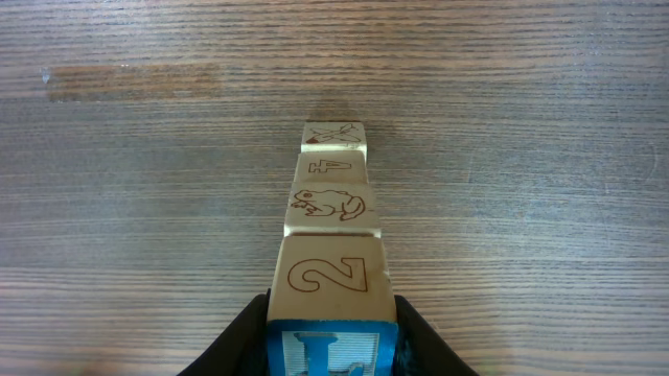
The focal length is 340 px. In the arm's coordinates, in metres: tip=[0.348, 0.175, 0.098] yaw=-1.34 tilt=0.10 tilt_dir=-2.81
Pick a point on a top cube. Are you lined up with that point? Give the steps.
Top cube: pixel (332, 136)
Spot straight below the gripper: (330, 311)
Gap right in the picture ≈ 0.001 m
Gap up in the picture ≈ 0.017 m
Picture right, in the arm's axes = (cos(yaw), sin(yaw)) = (cos(-1.34), sin(-1.34)) = (0.229, -0.973)
Picture up, in the arm's axes = (-sin(yaw), cos(yaw)) = (0.973, 0.229)
Move = gap right × picture right + gap up × picture up = 0.001 × (0.229, -0.973) + 0.017 × (0.973, 0.229) = (0.017, 0.003) m
Target = tip + move = (0.348, 0.175) + (0.017, 0.003) = (0.365, 0.178) m
Length of the move = √(0.017² + 0.003²) = 0.017 m
Lined up (within 0.02 m)? 0.017 < 0.02, so yes
